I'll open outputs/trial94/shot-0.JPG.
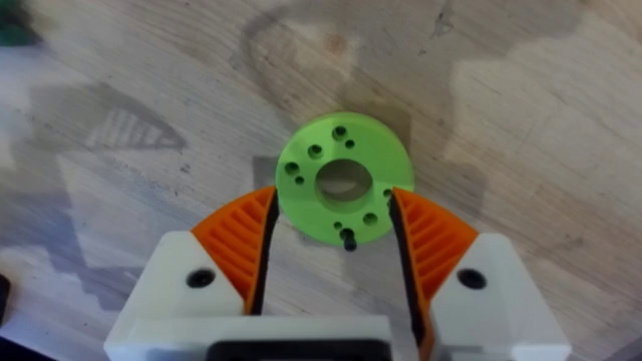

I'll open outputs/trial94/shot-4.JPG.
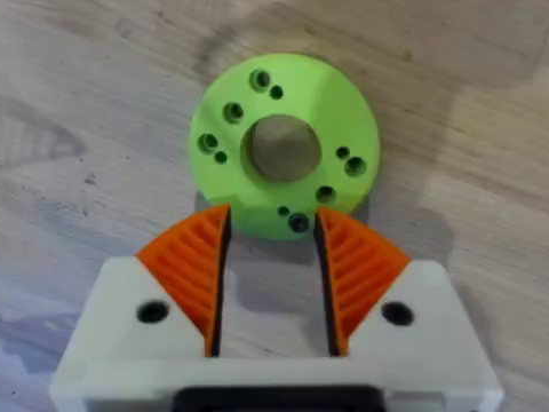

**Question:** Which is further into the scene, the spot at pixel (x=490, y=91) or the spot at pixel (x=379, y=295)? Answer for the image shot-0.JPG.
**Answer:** The spot at pixel (x=379, y=295).

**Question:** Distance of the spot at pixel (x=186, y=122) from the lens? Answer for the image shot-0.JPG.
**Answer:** About 24 centimetres.

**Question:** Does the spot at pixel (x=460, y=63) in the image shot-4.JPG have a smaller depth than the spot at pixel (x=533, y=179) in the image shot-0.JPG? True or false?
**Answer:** True.

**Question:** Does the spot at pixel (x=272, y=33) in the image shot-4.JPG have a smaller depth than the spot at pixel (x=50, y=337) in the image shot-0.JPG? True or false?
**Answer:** True.

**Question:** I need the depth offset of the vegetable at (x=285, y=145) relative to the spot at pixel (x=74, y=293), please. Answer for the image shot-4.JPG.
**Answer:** About -5 centimetres.

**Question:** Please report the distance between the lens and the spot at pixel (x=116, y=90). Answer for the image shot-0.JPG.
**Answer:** About 24 centimetres.

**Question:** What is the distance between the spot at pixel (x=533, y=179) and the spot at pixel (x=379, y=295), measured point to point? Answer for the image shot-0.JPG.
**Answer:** About 14 centimetres.

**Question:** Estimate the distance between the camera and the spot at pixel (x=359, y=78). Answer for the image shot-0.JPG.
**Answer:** About 22 centimetres.

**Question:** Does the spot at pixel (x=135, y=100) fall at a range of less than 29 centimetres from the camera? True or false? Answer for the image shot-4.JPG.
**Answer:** True.

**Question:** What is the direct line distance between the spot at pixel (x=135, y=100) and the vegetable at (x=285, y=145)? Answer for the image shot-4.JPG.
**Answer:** About 8 centimetres.

